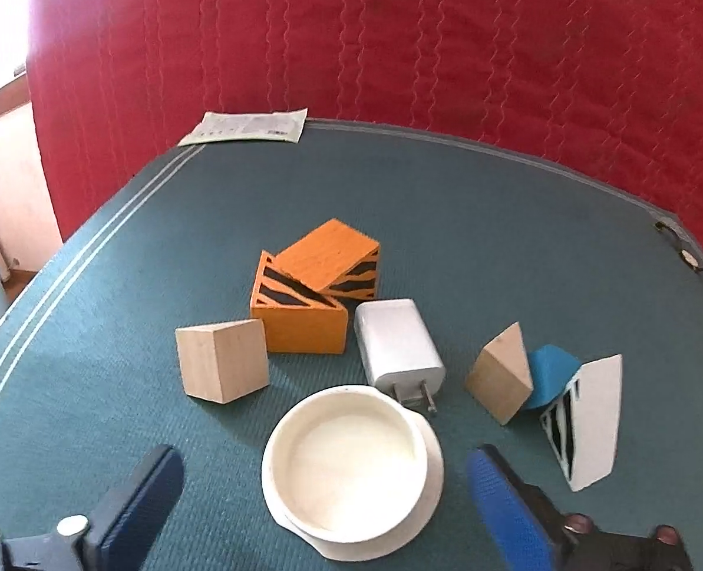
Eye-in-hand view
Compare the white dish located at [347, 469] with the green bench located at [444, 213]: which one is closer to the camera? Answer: Going with the white dish.
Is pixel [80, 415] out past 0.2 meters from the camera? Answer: No.
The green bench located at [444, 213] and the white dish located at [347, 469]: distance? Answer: Roughly 0.230 meters.
